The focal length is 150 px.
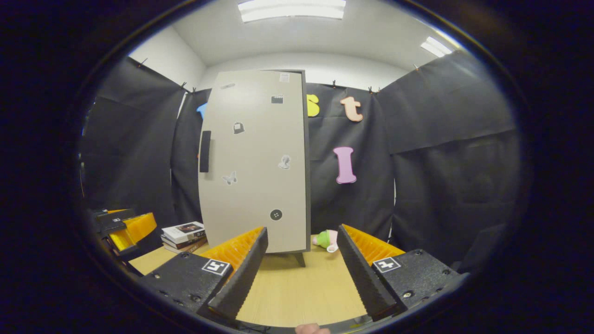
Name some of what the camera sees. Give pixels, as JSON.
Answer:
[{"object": "cabinet", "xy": [255, 162]}, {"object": "table", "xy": [297, 292]}]

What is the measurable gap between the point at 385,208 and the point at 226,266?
1297mm

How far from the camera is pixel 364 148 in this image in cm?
109.6

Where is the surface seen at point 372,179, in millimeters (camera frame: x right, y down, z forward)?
(587, 78, 1077)

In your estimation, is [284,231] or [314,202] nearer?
[284,231]

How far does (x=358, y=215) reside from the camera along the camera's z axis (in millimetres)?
1069

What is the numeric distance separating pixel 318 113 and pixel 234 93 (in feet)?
2.716

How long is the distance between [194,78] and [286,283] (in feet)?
6.312

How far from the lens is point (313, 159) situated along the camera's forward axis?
1.089 meters

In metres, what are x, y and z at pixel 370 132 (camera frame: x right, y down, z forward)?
(0.602, -0.357, 1.104)

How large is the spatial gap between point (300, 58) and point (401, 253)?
1.834 m

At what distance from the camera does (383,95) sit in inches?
40.06

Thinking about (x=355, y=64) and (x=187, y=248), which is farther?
(x=355, y=64)

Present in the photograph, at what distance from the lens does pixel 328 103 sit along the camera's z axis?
1132 mm

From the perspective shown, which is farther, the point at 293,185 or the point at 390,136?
the point at 390,136

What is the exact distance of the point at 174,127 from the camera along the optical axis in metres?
0.844

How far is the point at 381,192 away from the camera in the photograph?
1.065 m

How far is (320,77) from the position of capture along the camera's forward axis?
3.771ft
